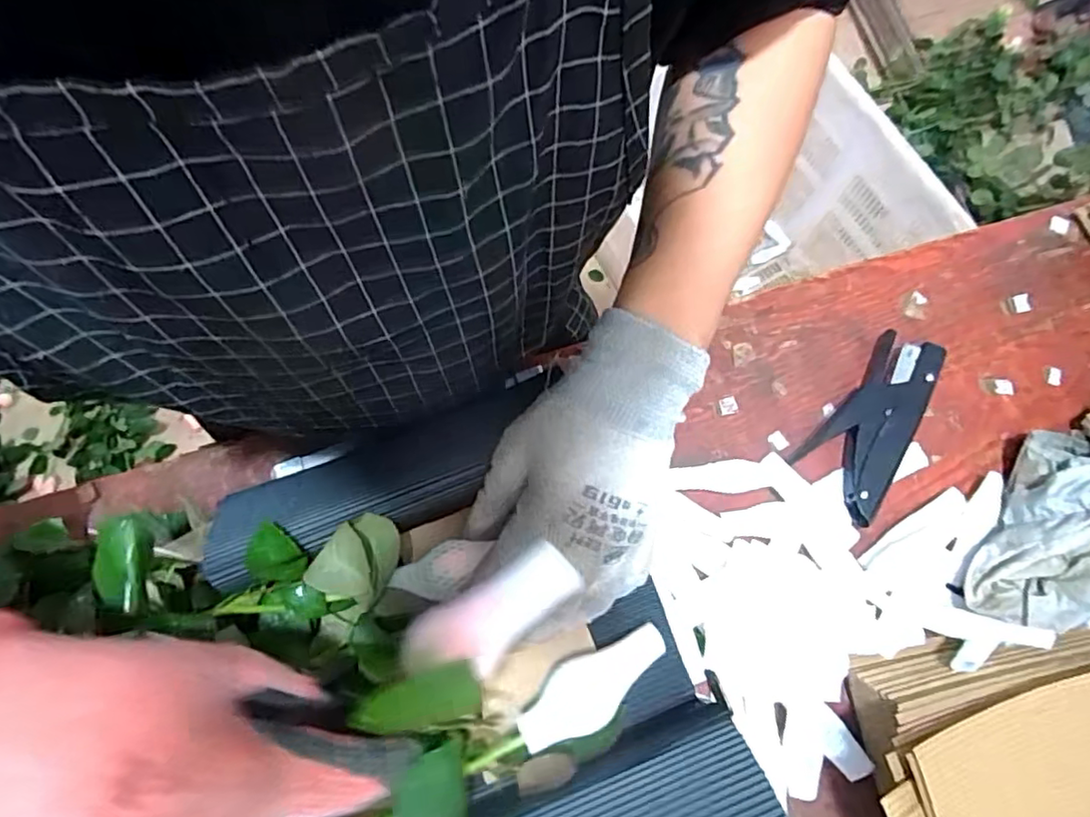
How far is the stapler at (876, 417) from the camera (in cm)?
47.7
